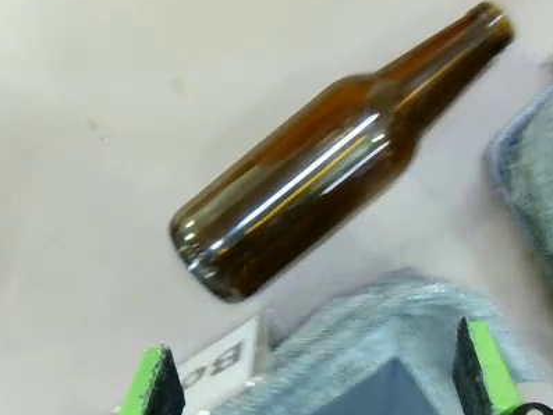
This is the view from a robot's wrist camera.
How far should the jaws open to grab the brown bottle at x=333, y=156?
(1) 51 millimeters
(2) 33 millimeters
1
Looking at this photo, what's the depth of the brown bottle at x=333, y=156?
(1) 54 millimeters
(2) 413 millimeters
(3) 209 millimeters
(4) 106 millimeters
3
